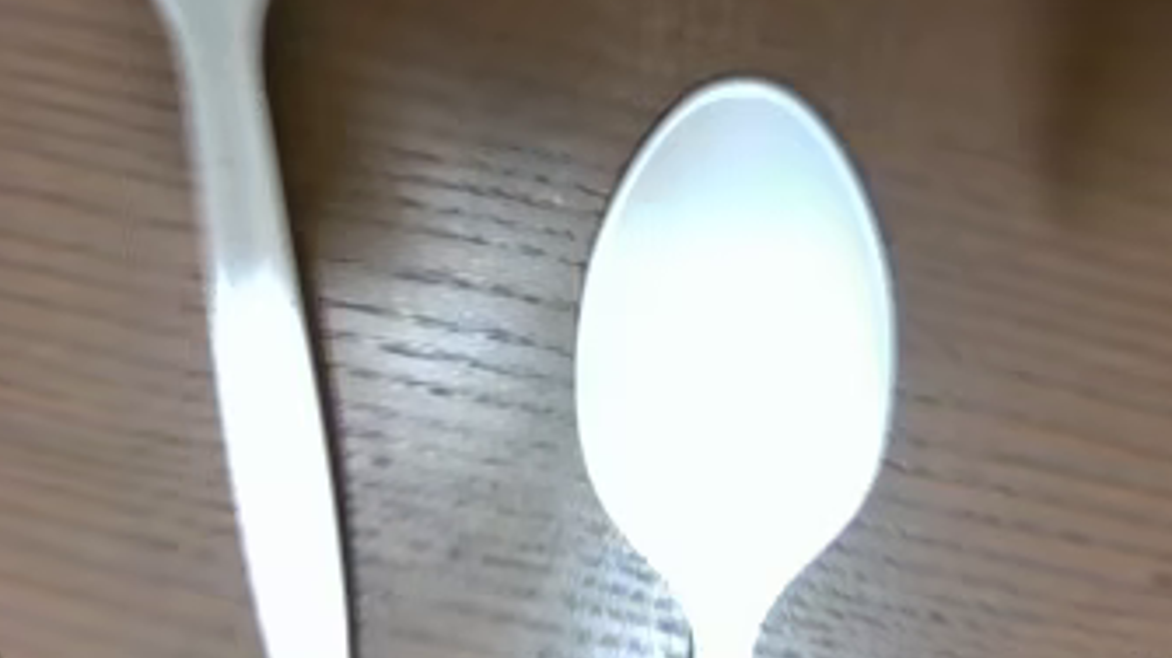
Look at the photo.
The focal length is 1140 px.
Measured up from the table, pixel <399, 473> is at 0.0 centimetres.
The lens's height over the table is 12.6 centimetres.
